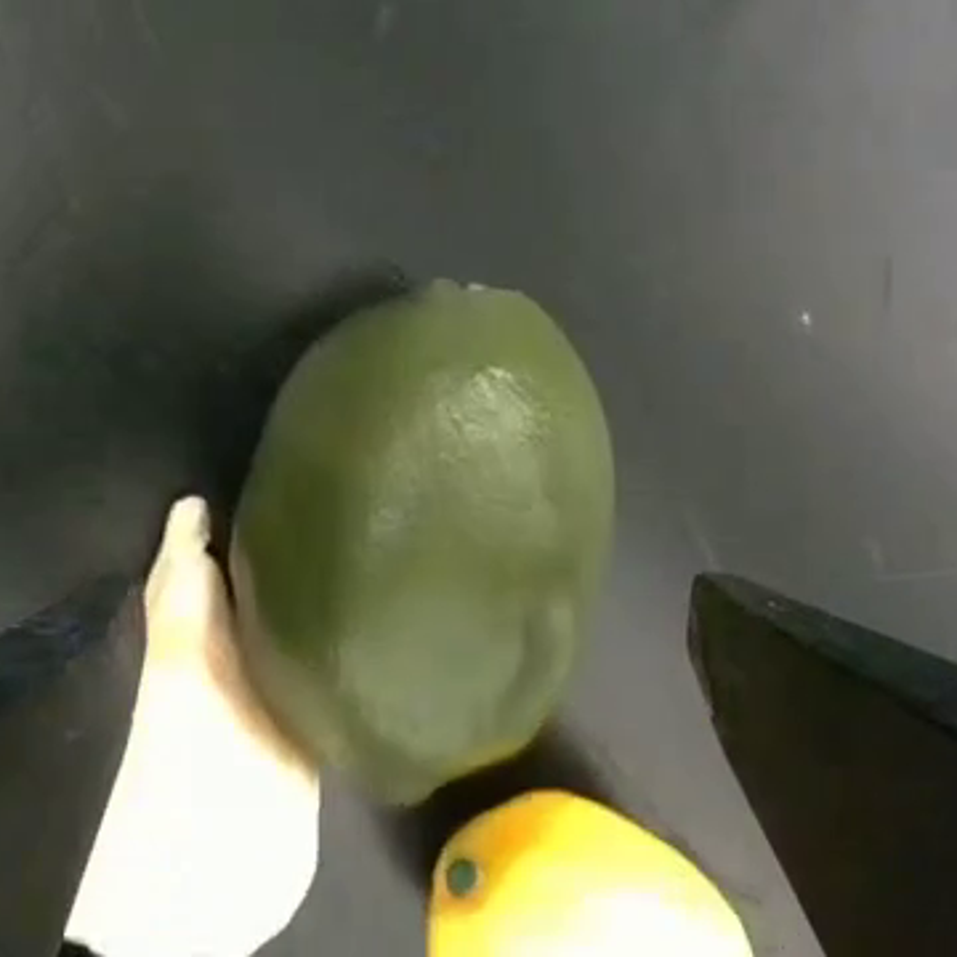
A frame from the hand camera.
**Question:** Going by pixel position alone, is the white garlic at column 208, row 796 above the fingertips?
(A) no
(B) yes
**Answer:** A

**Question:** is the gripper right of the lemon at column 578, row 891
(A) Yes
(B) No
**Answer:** B

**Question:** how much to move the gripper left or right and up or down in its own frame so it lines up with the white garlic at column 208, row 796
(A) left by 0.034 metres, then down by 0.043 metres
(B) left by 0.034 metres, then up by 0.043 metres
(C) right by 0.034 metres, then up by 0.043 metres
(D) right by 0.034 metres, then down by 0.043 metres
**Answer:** A

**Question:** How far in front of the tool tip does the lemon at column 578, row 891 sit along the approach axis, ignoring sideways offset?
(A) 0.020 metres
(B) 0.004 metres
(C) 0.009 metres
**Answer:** A

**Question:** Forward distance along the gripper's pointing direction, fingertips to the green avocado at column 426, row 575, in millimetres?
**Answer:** 11 millimetres

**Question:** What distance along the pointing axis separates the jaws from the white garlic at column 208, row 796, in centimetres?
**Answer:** 1.8 centimetres

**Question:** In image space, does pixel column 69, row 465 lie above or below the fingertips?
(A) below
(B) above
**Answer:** B

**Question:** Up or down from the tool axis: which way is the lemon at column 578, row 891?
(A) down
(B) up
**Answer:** A

